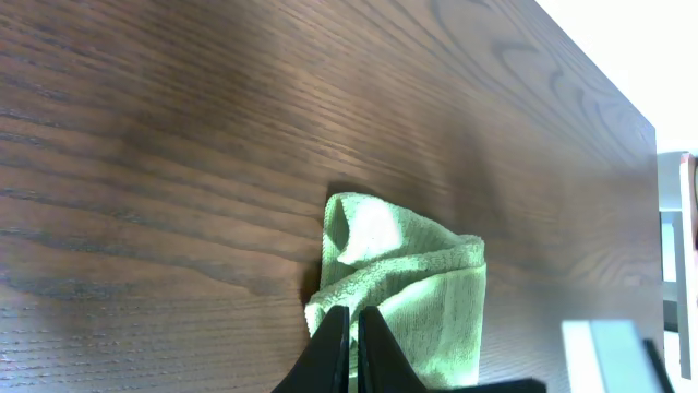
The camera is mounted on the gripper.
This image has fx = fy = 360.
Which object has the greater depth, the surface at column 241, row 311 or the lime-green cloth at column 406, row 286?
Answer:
the lime-green cloth at column 406, row 286
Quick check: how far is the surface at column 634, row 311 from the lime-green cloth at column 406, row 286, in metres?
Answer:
around 0.638 metres
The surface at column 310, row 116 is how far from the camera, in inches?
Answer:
around 8.6 inches
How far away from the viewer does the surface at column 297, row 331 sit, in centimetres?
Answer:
around 20.6 centimetres
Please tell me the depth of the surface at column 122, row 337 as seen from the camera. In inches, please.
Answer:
around 6.0 inches
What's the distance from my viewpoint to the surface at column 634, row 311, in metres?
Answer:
around 0.629 metres
